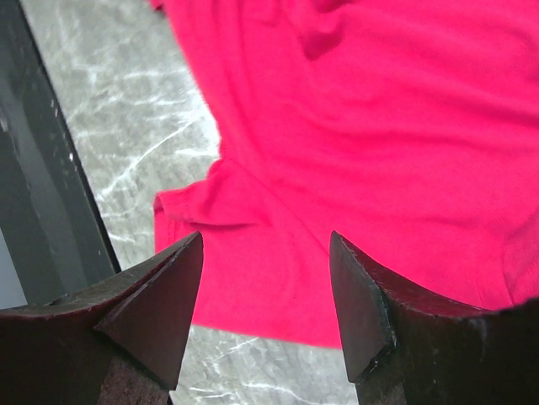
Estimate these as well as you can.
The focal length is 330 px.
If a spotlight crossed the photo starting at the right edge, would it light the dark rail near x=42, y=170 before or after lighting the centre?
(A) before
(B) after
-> B
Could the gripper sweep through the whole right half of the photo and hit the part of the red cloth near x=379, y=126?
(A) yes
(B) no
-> A
